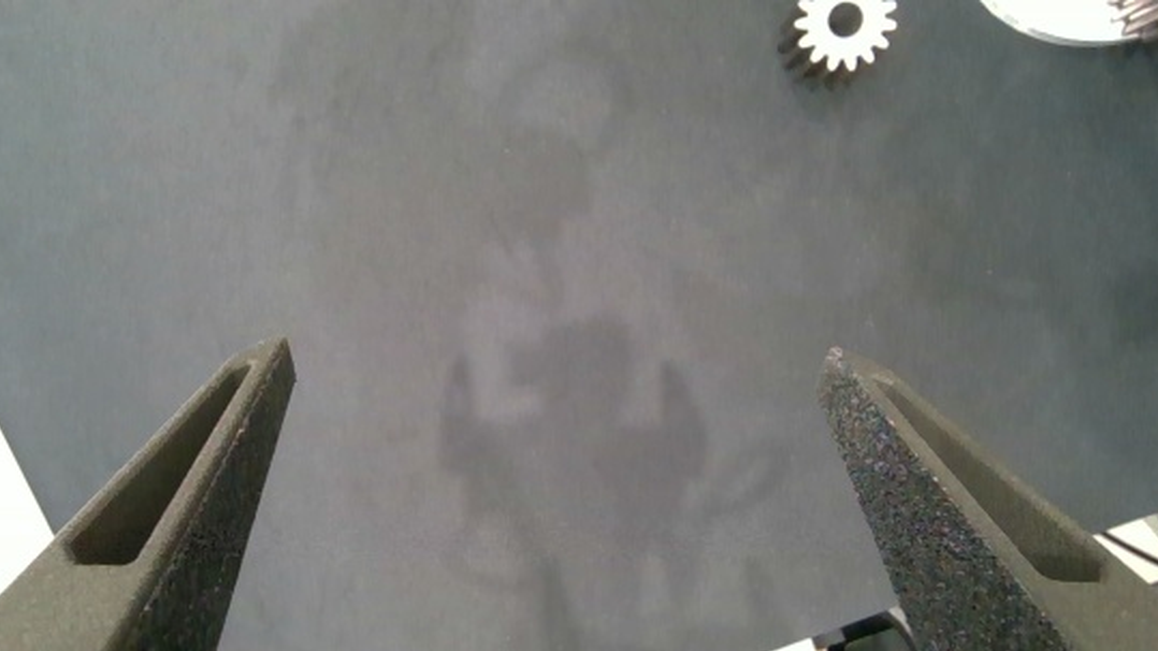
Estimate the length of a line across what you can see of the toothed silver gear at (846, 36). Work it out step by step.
Physical span ~ 3.5 cm
Edge pixels: (802, 36), (886, 36)
Span in the image = 886 - 802 = 84 px
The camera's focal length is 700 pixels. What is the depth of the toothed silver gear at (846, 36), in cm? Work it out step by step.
Distance from the camera = focal length * physical span / span in the image = 700 * 3.5 / 84 = 29.2 cm
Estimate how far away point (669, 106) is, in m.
0.33
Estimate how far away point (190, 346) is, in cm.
36.1
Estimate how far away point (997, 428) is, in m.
0.34
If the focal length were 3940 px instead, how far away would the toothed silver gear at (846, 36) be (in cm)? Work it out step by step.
Distance from the camera = focal length * physical span / span in the image = 3940 * 3.5 / 84 = 164.2 cm
